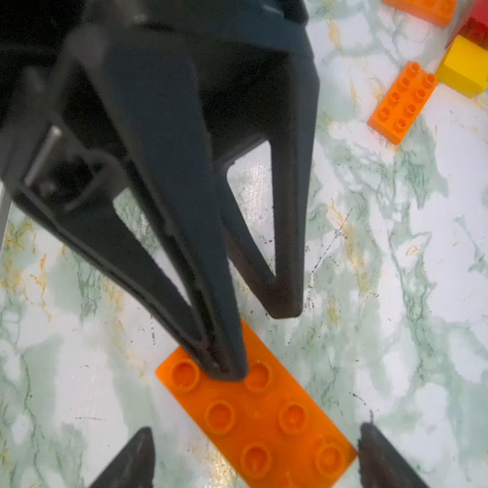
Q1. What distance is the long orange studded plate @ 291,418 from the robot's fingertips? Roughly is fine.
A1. 1 centimeter

